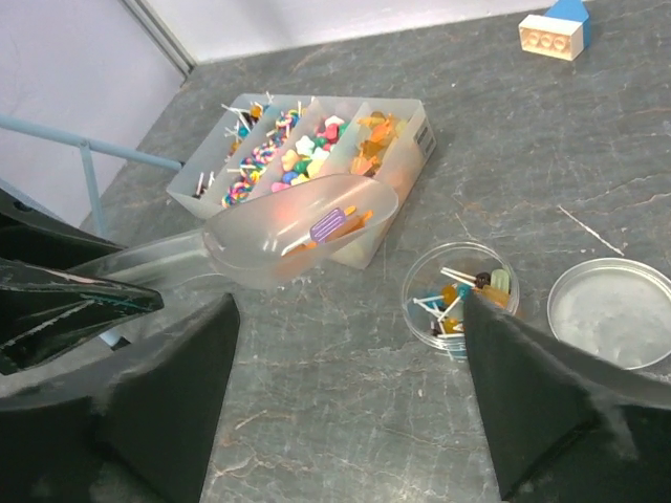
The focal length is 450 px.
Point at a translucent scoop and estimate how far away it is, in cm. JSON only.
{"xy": [256, 231], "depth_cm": 27.3}
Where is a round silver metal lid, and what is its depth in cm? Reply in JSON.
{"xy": [617, 306], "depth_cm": 32.1}
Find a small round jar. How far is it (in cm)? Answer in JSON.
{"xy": [469, 257], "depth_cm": 39.5}
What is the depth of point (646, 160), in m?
0.37
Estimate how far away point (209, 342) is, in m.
0.12
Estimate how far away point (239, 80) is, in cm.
76.1
